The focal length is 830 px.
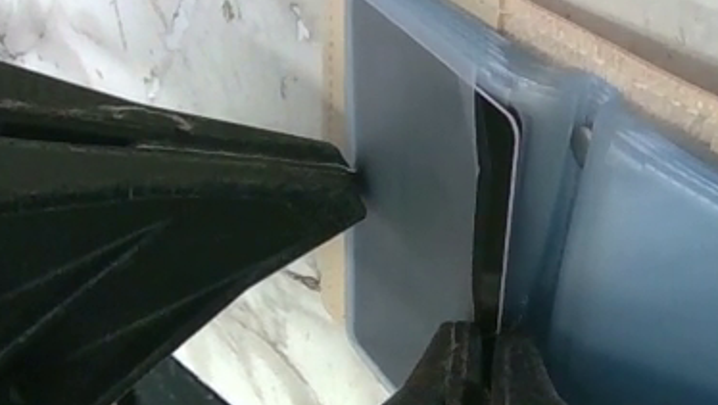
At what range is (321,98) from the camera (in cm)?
19.7

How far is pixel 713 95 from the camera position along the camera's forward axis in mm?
114

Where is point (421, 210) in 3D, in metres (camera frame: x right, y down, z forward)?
(0.013, 0.002, 0.162)

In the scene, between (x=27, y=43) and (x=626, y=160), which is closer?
(x=626, y=160)

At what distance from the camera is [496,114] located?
0.439 ft

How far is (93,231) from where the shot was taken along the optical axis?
0.500 ft

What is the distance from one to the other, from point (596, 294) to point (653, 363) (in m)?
0.014

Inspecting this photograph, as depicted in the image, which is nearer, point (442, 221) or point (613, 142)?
point (613, 142)

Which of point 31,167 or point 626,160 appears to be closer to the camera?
point 626,160

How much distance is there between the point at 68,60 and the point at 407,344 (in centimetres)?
18.9

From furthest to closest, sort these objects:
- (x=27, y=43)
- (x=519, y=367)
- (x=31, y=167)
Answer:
(x=27, y=43), (x=31, y=167), (x=519, y=367)

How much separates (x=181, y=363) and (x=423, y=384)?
24.2 cm

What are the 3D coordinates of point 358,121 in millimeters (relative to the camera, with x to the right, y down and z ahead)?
(1, -17, 179)

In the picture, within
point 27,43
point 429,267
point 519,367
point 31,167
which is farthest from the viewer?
point 27,43

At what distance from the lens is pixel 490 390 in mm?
109

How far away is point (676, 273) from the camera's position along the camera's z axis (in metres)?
0.116

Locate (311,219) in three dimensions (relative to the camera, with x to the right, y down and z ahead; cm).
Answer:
(-0.8, 0.4, 16.9)

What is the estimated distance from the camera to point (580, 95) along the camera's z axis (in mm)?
123

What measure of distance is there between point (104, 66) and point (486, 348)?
201mm

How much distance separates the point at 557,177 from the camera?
12.9 cm

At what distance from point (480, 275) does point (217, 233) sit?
5.1 cm

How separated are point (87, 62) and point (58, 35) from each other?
0.021 metres

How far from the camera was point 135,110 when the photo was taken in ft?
0.518
